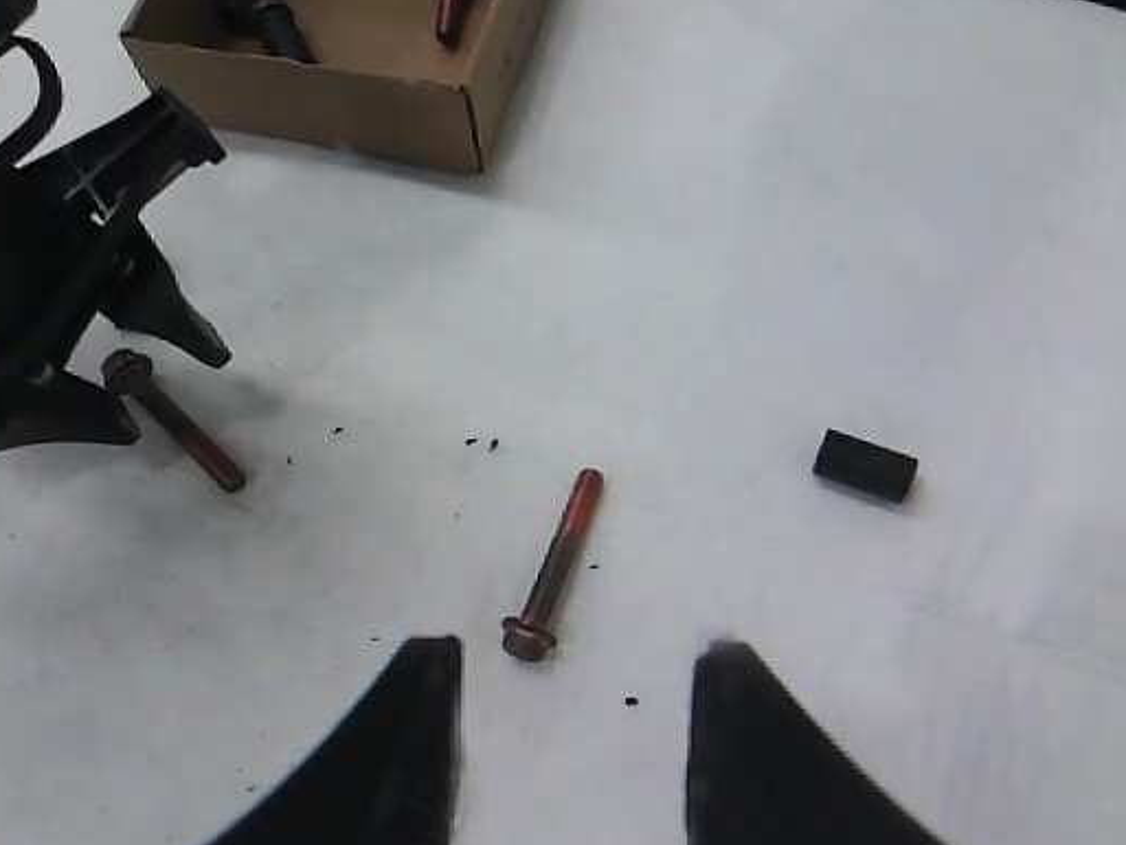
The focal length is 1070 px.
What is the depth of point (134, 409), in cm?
42.6
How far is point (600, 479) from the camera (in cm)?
40.1
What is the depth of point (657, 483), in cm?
40.4
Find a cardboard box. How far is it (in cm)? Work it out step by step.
Location: (303, 91)
Edges: (134, 63), (523, 63)
Apparent size = 523 - 134 = 389 px
Actual size ≈ 16.2 cm
Distance = focal length * actual size / apparent size = 1070 * 16.2 / 389 = 44.6 cm
